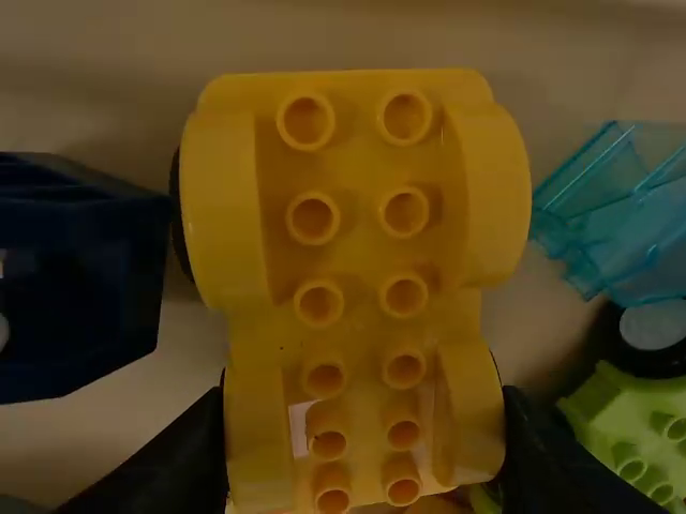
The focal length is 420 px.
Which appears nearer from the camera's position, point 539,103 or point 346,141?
point 346,141

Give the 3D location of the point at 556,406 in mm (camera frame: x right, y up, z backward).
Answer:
(59, -42, -120)

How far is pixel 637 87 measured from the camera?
101 mm

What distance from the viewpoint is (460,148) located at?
0.07 metres

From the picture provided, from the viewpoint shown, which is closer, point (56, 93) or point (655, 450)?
point (56, 93)

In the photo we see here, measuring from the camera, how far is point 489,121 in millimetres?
70

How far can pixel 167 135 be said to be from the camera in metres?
0.09

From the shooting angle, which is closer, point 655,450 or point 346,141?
point 346,141

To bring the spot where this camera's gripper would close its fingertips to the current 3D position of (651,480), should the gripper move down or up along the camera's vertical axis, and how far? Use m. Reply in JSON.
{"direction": "down", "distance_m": 0.026}

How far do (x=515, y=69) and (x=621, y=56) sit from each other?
27mm

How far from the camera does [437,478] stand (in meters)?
0.09

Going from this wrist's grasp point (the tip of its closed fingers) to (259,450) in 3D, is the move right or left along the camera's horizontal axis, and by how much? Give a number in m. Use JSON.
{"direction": "left", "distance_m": 0.017}

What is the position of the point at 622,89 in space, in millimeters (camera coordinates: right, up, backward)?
(65, 42, -100)

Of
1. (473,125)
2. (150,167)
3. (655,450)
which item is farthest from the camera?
(655,450)

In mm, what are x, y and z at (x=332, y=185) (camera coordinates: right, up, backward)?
(-3, 13, -73)

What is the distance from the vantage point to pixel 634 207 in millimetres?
95

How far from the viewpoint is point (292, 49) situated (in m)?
0.09

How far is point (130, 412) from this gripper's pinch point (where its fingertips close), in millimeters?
61

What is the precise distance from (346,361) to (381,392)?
0.01 meters

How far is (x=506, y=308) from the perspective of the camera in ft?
0.38

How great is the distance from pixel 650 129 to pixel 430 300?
0.241 ft

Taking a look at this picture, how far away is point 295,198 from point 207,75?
0.04m

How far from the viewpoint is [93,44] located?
8.0cm

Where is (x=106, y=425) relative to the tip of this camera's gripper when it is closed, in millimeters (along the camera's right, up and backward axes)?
(-65, -9, -15)

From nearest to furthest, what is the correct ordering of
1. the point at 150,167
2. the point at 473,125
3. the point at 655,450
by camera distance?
the point at 473,125
the point at 150,167
the point at 655,450

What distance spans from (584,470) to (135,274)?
0.08 m

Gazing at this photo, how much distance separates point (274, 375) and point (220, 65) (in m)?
0.06
